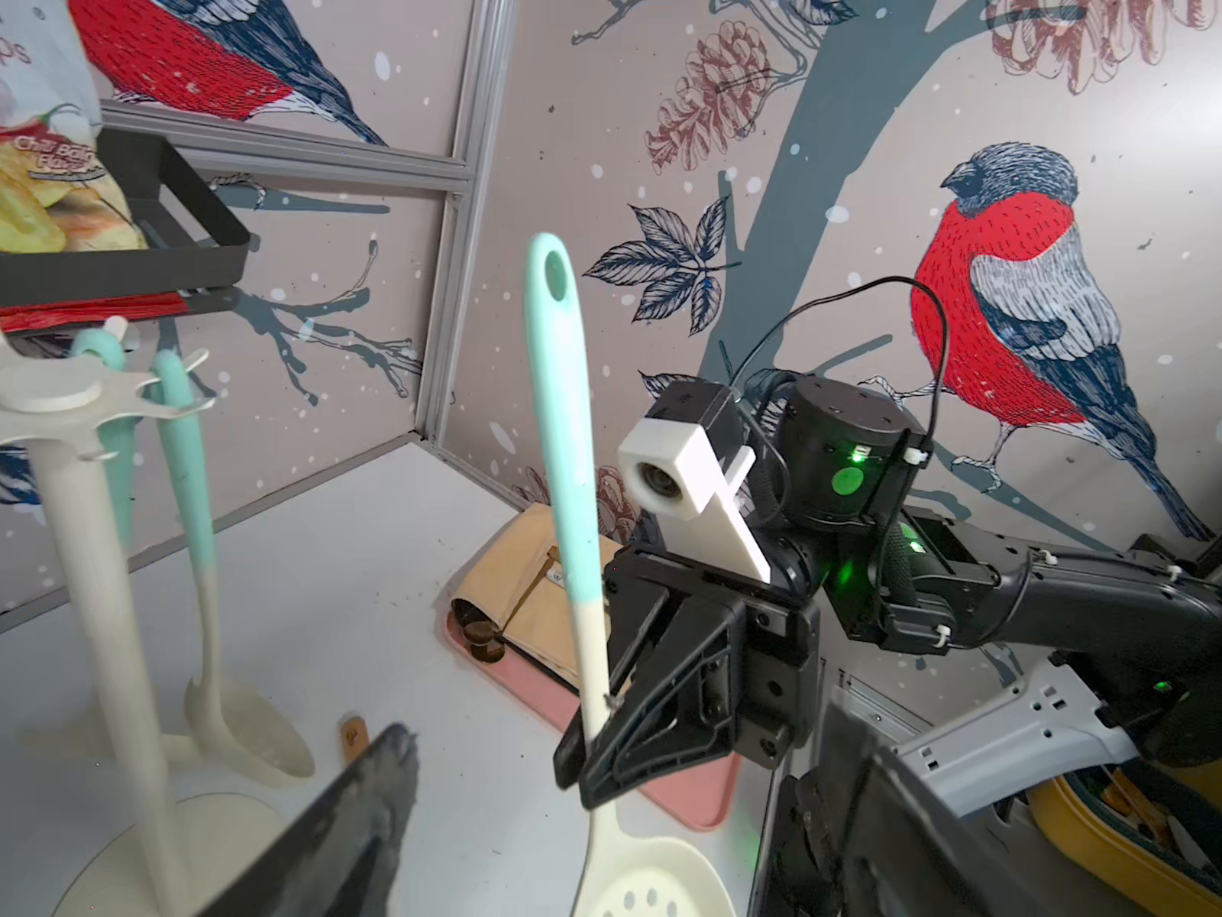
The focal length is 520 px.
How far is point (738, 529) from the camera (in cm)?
20.9
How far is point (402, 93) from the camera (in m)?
0.647
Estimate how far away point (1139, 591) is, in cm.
30.2
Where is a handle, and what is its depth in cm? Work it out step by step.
Location: (570, 510)
Endpoints: (543, 234), (601, 725)
Apparent span = √((601 − 543)² + (725 − 234)²) = 494 px
True span ≈ 15.5 cm
Depth = focal length × true span / apparent span = 520 × 15.5 / 494 = 16.3 cm
